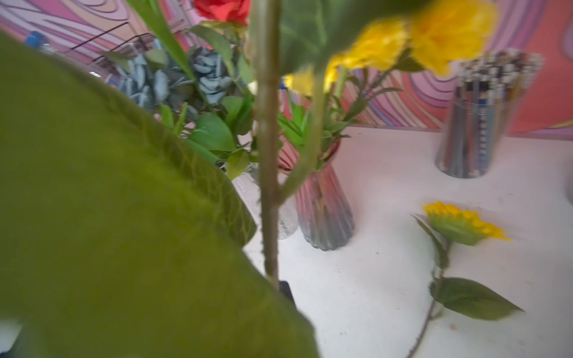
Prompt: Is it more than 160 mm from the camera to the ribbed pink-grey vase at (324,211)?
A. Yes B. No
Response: A.

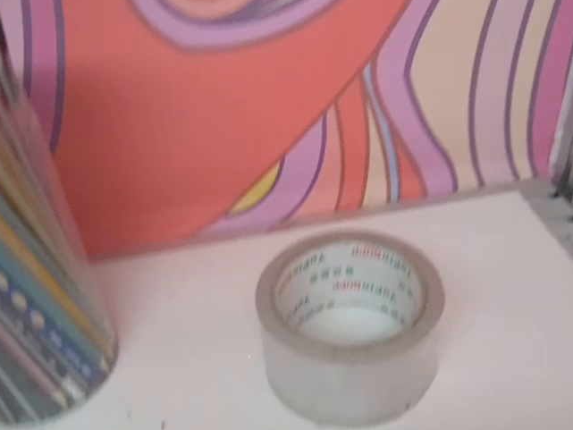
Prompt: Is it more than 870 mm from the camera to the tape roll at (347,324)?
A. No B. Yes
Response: A.

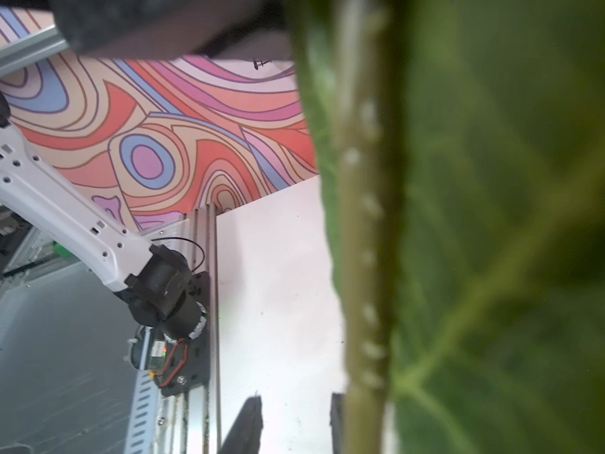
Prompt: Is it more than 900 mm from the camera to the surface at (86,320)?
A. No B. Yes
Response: A.

